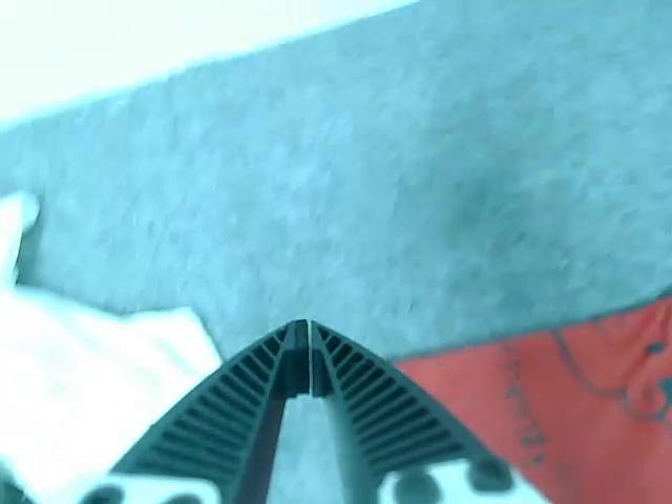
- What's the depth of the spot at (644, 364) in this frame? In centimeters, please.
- I'd estimate 26.7 centimeters.
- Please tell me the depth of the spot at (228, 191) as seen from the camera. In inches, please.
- The camera is 13.5 inches from the spot at (228, 191).
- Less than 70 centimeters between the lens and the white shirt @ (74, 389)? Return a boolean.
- true
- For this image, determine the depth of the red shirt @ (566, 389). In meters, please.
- The red shirt @ (566, 389) sits about 0.270 meters away.
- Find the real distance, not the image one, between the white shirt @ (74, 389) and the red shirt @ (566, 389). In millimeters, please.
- 300 millimeters or so.
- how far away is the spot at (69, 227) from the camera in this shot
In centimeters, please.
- Depth: 36.1 centimeters.
